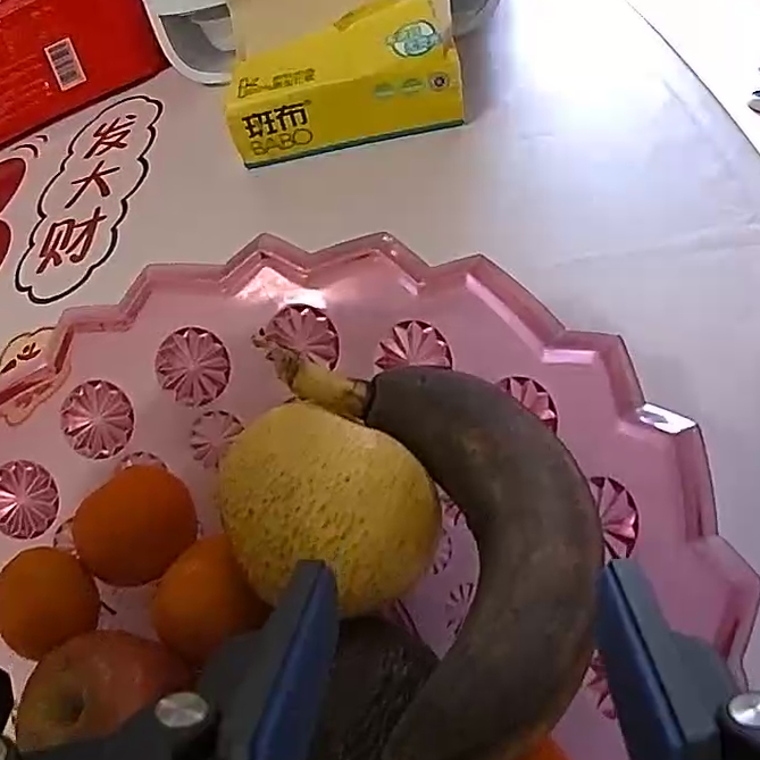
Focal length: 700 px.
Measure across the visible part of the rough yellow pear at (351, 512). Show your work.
True span ≈ 6.2 cm
Edges: (217, 492), (439, 526)
Span in pixels = √((439 - 217)² + (526 - 492)²) = 225 px
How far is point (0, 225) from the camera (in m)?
0.396
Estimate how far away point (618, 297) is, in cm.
30.5
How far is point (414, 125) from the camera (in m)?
0.381
